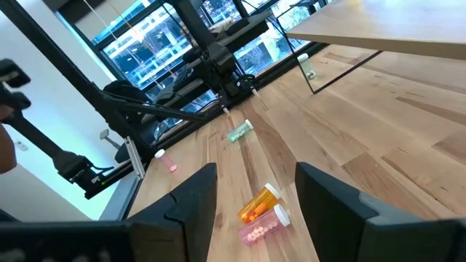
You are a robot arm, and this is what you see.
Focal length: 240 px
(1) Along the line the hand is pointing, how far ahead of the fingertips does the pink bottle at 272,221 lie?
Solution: The pink bottle at 272,221: 0.148 metres.
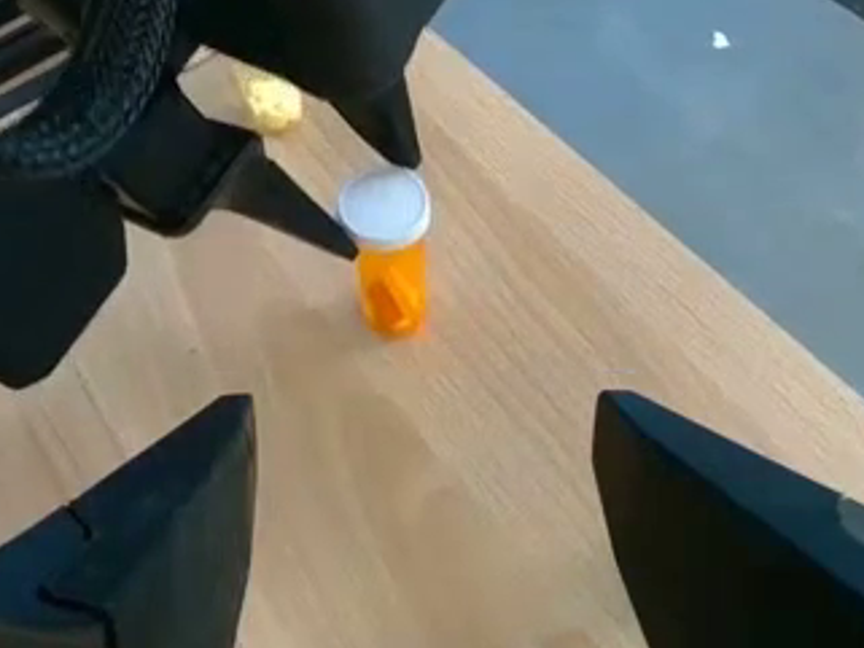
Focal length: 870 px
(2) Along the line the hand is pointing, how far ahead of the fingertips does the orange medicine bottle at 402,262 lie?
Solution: The orange medicine bottle at 402,262: 0.150 metres.
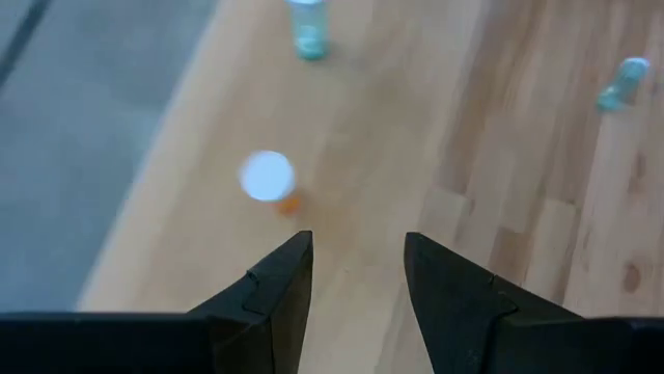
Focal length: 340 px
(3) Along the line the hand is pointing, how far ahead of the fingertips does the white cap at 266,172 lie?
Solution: The white cap at 266,172: 0.068 metres.
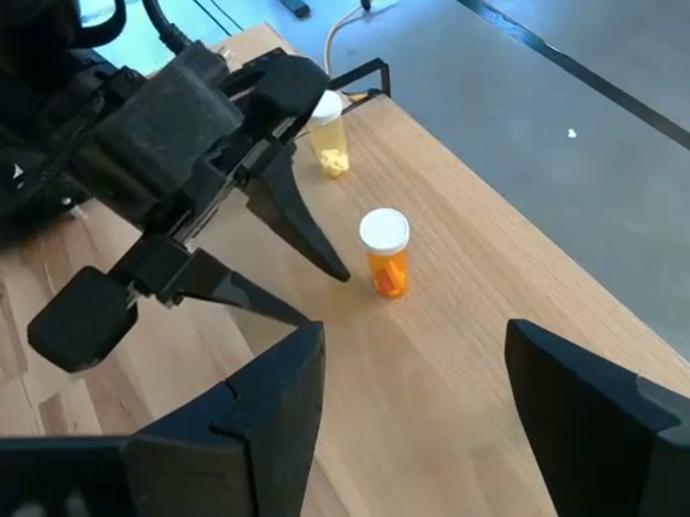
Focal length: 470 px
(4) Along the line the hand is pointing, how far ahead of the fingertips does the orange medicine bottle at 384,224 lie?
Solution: The orange medicine bottle at 384,224: 0.133 metres.
